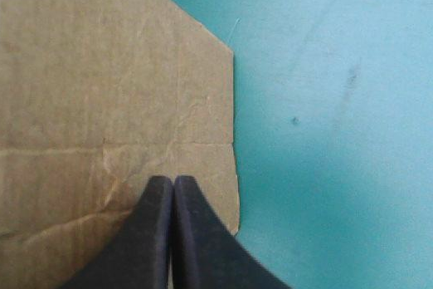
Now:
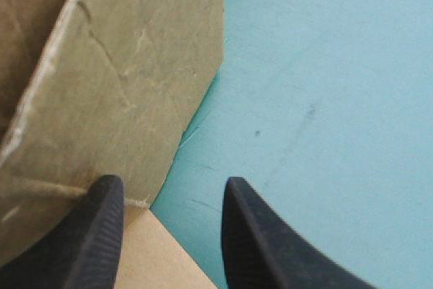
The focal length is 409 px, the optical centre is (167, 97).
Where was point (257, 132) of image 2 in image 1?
[295, 119]
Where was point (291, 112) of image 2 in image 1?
[328, 85]
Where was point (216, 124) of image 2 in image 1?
[248, 121]
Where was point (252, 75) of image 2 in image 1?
[275, 55]
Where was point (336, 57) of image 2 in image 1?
[371, 2]
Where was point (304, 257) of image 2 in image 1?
on the gripper
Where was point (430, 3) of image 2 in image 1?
out of view
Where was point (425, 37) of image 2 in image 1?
out of view
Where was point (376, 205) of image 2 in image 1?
out of view
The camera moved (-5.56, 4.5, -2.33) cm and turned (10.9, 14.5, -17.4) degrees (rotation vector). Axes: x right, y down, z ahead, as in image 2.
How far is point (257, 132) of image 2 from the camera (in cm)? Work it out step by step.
In image 1: (295, 119)
Lens distortion: small
With the camera's turn undone = (295, 119) rotated by (-10.9, -14.5, 17.4) degrees = (167, 217)
Disparity in x = 167 − 257 = -90 px
Pixels from centre = 167 − 167 = 0 px
Depth = (focal length × move right − pixels from centre × move ahead) / disparity = (409 × (-5.56) − 0 × (-2.33)) / (-90) = (-2274.04 − 0) / (-90) = -2274.04 / (-90) = 25.3 cm
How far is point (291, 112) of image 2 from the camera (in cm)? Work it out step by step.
In image 1: (328, 85)
Lens distortion: small
With the camera's turn undone = (328, 85) rotated by (-10.9, -14.5, 17.4) degrees = (205, 193)
Disparity in x = 205 − 291 = -86 px
Pixels from centre = 205 − 167 = 38 px
Depth = (focal length × move right − pixels from centre × move ahead) / disparity = (409 × (-5.56) − 38 × (-2.33)) / (-86) = (-2274.04 − (-88.54)) / (-86) = -2185.5 / (-86) = 25.4 cm
